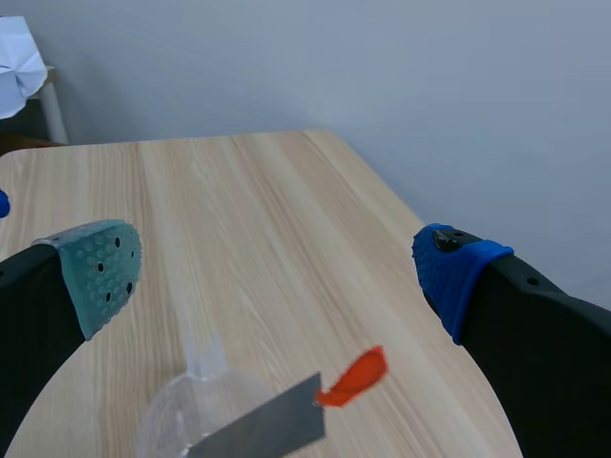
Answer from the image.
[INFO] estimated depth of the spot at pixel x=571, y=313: 6.5 centimeters
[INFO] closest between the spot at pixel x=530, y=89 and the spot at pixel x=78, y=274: the spot at pixel x=78, y=274
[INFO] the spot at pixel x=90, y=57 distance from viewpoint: 78.0 centimeters
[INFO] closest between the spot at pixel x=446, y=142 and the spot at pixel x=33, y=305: the spot at pixel x=33, y=305
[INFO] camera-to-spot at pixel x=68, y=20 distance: 73.4 centimeters
